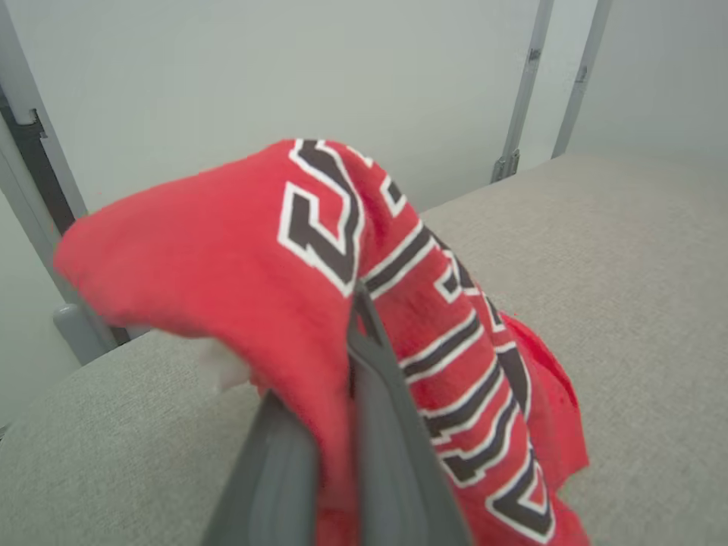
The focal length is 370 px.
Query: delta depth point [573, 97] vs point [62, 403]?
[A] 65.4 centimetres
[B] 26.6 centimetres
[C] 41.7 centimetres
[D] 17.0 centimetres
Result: [A] 65.4 centimetres
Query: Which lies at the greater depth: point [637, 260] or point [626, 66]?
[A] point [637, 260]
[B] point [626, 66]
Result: [B] point [626, 66]
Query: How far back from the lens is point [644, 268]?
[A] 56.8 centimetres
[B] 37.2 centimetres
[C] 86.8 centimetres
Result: [B] 37.2 centimetres
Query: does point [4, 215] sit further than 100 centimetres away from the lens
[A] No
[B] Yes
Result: [A] No
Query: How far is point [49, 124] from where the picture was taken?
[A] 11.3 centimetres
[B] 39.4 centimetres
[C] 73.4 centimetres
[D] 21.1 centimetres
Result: [B] 39.4 centimetres
